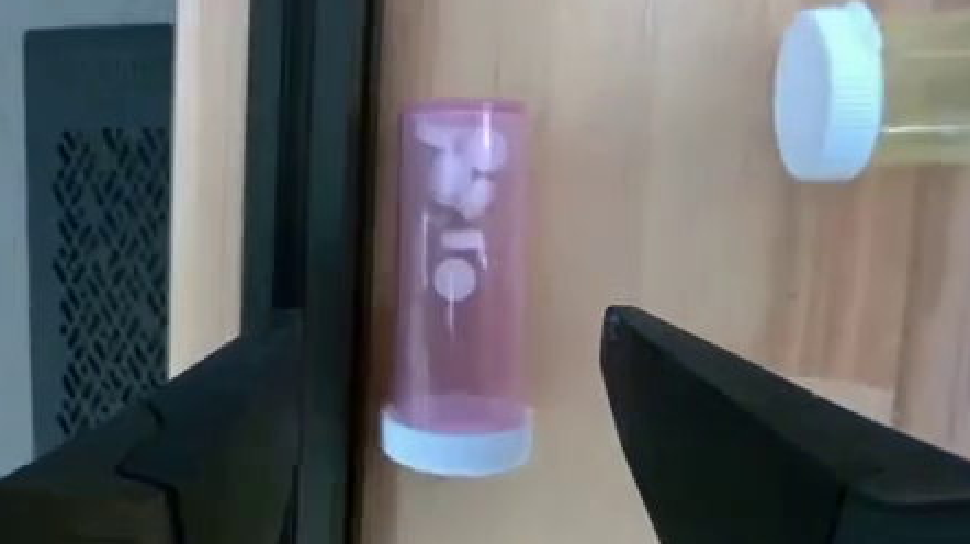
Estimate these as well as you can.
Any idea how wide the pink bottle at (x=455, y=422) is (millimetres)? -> 25
